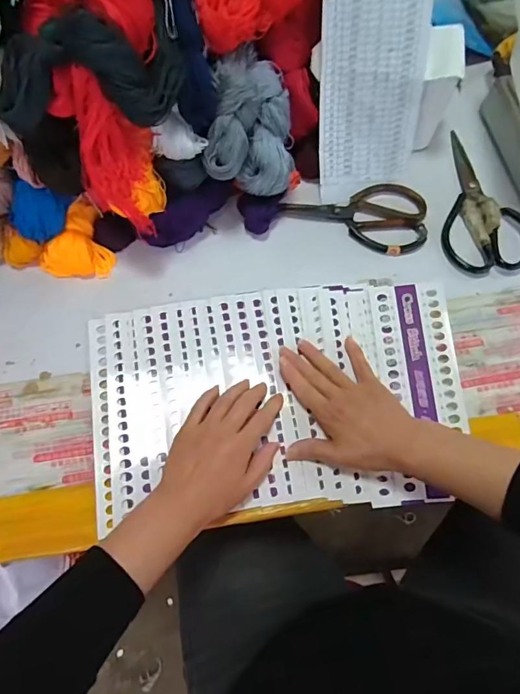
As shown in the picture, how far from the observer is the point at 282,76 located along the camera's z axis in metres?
0.520

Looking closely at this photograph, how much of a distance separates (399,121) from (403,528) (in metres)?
0.885

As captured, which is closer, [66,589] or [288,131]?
[66,589]

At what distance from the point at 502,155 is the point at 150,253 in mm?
492

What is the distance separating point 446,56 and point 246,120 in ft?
0.833

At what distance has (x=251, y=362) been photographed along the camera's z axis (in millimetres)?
513

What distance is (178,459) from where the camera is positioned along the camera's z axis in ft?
1.435

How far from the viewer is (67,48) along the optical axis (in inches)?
15.21

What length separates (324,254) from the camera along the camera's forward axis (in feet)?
1.842

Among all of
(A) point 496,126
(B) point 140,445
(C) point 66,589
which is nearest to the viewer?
(C) point 66,589

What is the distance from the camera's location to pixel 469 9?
0.703 metres

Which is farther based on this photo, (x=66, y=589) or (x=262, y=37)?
(x=262, y=37)

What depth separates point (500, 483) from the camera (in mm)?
377

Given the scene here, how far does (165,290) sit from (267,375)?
0.163 meters

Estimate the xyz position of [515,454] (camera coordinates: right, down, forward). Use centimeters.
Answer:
(21.8, 9.2, 38.1)

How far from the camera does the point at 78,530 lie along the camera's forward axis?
18.69 inches

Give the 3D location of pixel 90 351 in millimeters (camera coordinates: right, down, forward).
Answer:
(-197, 5, 521)

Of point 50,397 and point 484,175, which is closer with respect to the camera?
point 50,397

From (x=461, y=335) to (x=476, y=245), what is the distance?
12.5cm

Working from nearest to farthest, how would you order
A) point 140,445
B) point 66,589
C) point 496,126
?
1. point 66,589
2. point 140,445
3. point 496,126

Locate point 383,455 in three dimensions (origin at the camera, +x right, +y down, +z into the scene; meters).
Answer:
(0.119, 0.105, 0.432)

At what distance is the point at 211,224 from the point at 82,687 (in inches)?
19.05

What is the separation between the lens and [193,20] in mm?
444
